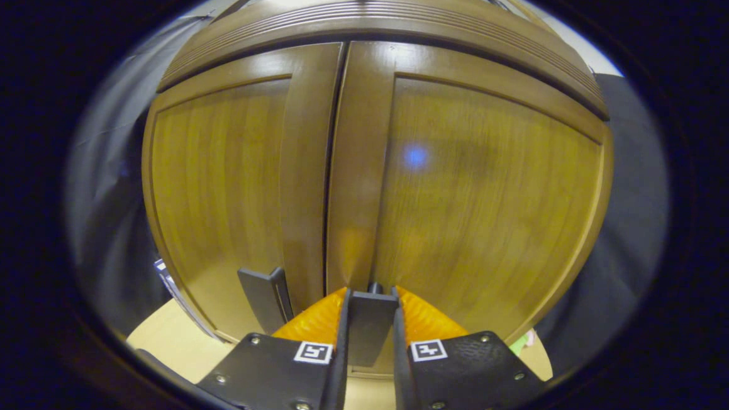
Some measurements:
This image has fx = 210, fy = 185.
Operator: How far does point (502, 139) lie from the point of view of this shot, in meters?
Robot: Around 0.098 m.
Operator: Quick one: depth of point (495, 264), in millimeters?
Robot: Around 127 mm.
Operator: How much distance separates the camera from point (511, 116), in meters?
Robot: Around 0.092 m.
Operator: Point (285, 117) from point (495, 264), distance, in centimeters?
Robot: Around 18.6 cm.
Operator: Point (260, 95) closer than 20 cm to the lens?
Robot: Yes.
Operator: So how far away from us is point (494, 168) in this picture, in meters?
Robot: Around 0.105 m.
